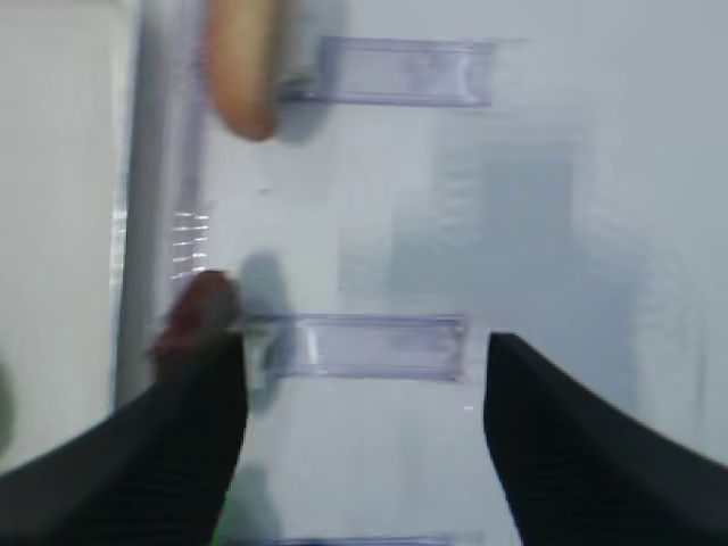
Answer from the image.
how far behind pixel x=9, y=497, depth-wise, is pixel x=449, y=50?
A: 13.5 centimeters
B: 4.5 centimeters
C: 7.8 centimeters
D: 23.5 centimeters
D
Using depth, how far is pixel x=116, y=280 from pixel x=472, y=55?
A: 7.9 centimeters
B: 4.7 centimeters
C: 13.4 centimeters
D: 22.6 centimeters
D
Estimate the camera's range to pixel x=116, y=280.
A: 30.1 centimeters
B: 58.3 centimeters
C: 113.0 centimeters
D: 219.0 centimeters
A
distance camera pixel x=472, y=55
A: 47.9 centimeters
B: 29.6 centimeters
B
